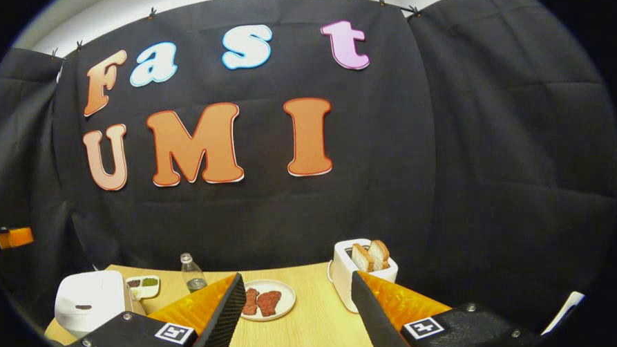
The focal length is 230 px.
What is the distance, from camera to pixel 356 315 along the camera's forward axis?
1.503ft

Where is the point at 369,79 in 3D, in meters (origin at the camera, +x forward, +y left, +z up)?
(0.771, -0.243, 0.411)

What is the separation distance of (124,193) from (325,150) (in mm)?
824

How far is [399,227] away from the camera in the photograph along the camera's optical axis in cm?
86.3

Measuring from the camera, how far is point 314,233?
819 millimetres

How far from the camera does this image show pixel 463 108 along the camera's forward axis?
65.2 cm

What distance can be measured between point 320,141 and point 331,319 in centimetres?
63.6

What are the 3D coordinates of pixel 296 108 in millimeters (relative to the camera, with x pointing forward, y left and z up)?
(742, 38, 254)

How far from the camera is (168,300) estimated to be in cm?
48.8

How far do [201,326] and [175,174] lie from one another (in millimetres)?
759

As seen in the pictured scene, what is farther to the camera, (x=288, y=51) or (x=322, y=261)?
(x=322, y=261)

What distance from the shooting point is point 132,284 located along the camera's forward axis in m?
0.51

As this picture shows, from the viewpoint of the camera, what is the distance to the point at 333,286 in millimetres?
613

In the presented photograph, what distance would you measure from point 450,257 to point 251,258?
31.88 inches

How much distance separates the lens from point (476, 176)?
2.057 ft

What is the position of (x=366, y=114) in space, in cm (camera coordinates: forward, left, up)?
(78.7, -21.9, 25.0)

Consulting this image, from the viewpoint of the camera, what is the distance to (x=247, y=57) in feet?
2.24

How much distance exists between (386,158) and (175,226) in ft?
2.85

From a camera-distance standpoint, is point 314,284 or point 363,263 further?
point 314,284

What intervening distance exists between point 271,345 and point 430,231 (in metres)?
0.80
